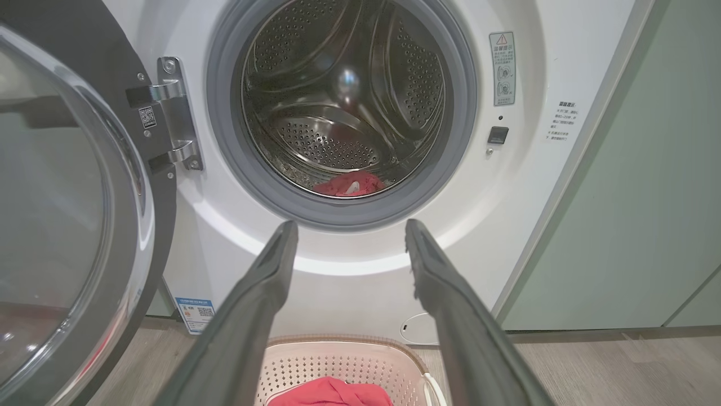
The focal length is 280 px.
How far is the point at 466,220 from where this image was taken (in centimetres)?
41.8

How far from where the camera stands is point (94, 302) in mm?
236

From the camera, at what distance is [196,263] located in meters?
0.455

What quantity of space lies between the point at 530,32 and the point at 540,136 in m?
0.119

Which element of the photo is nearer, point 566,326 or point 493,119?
point 493,119

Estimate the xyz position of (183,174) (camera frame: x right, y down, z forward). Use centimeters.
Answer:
(-24.0, -2.7, 37.5)

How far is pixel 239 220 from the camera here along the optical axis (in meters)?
0.427

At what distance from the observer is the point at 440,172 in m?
0.385

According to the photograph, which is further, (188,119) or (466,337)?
(188,119)

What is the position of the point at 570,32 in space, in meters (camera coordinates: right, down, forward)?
(0.220, -0.168, 0.278)

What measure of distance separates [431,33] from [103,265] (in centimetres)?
40.2

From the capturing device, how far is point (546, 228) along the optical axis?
1.409ft

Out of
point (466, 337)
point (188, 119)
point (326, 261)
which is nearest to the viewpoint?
point (466, 337)

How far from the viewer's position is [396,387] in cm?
47.8

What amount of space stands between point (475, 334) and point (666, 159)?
50.9cm

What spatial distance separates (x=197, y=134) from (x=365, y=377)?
19.15 inches

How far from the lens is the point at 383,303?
1.660 feet

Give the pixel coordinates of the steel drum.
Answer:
(324, 143)
